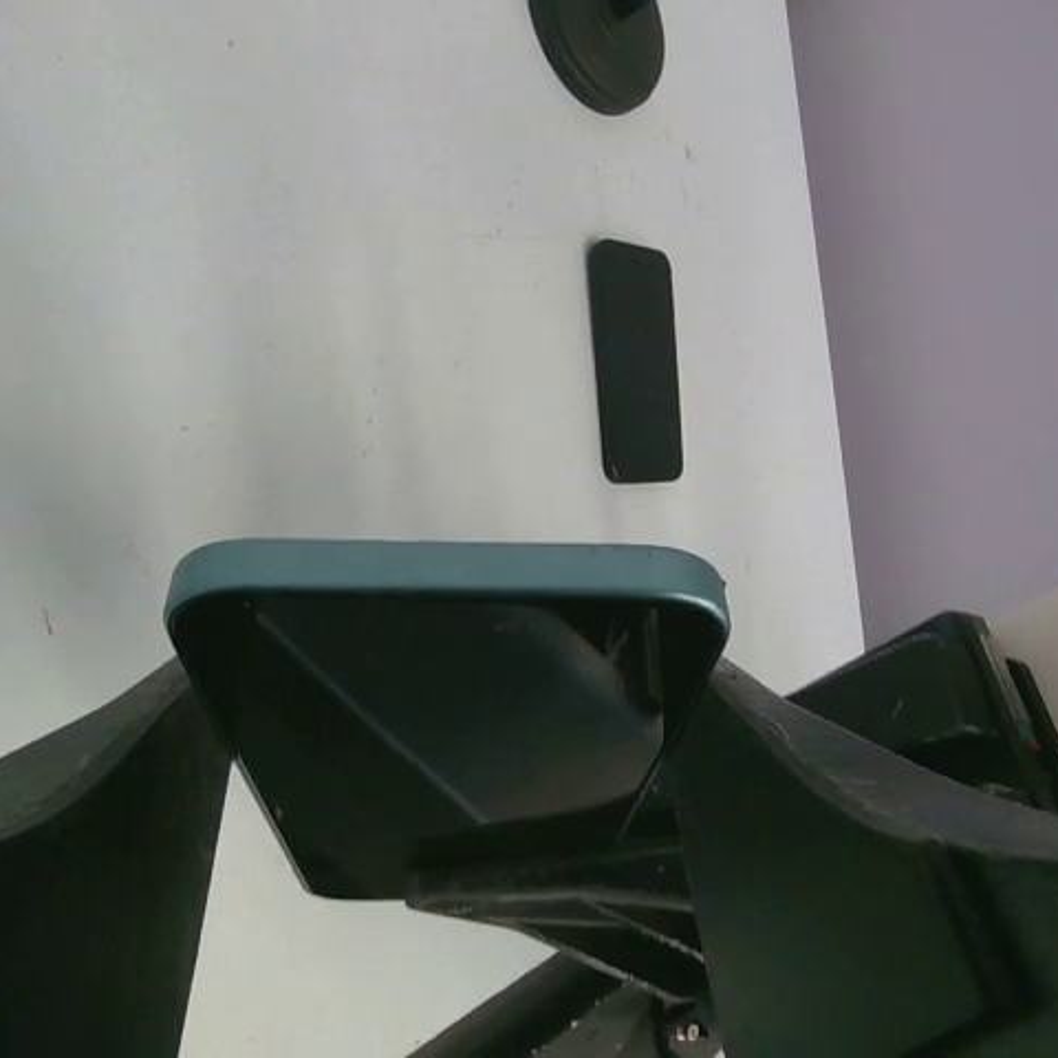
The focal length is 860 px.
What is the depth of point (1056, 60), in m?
0.625
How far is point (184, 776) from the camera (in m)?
0.116
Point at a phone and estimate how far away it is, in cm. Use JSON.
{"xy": [627, 276], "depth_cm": 52.8}
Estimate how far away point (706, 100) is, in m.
0.604
